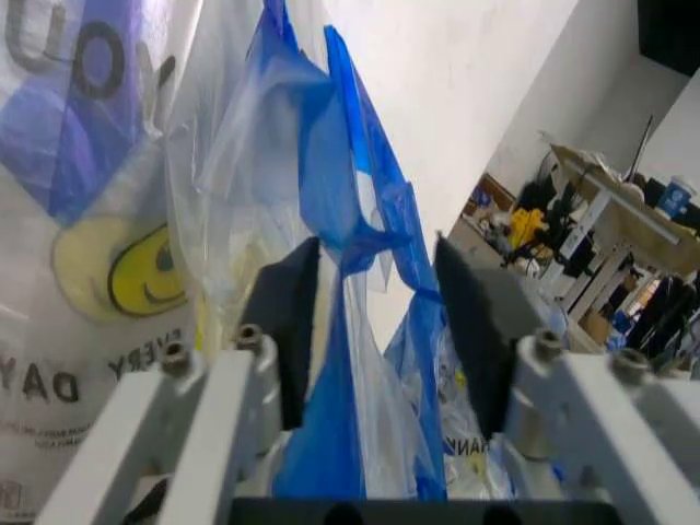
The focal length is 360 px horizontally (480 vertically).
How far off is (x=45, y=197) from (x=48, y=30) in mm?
64

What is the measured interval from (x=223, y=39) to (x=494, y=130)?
0.486 metres

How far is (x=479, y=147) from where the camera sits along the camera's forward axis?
22.51 inches

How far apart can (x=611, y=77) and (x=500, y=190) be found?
1941 mm

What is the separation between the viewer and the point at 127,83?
0.623 feet

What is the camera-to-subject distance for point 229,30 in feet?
0.695

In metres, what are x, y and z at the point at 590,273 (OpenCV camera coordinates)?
(1.863, 0.048, 2.706)

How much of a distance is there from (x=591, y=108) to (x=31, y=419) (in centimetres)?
535.9

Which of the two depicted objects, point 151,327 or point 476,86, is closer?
point 151,327

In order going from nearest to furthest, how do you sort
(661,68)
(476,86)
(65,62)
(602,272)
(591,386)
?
(591,386) < (65,62) < (476,86) < (602,272) < (661,68)

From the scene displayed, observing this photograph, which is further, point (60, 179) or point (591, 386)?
point (60, 179)

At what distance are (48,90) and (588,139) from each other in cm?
556.9

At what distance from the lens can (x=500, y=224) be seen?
12.977ft

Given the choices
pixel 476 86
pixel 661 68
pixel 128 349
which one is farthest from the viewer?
pixel 661 68

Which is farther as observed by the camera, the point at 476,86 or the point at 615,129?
the point at 615,129

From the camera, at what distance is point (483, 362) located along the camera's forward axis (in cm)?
9.5

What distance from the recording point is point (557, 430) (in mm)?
74

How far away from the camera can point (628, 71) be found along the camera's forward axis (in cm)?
448.9

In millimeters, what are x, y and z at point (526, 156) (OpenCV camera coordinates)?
(1888, -859, 3723)

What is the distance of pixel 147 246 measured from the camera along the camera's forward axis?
8.47 inches

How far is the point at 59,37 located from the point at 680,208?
6.450ft

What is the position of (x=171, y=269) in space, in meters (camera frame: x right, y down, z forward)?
(-0.120, 0.002, 0.240)

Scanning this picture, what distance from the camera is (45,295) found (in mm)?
191
